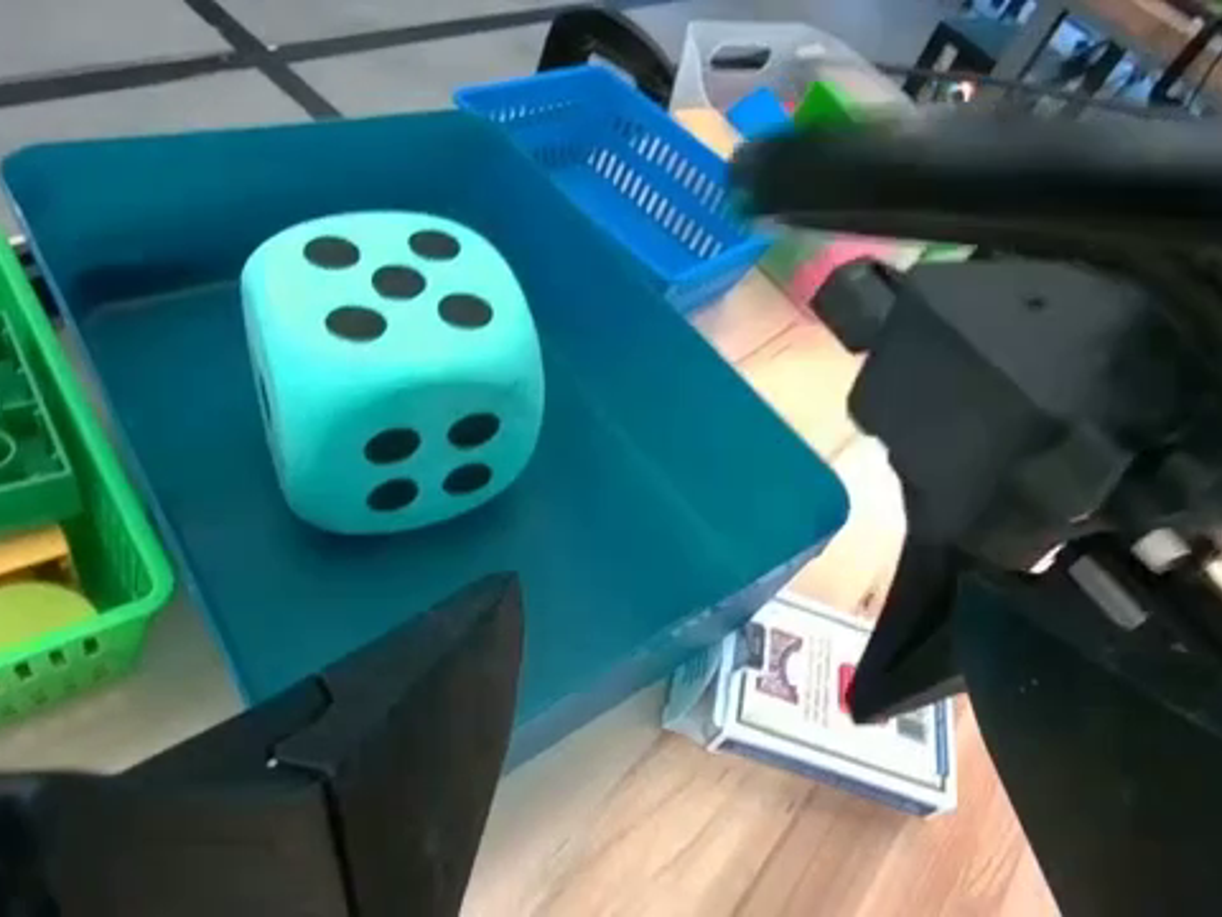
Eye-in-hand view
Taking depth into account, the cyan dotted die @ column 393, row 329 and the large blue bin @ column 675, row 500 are 16 cm apart.
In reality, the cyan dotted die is 8 cm wide.
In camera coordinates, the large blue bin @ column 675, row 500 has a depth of 36 cm.
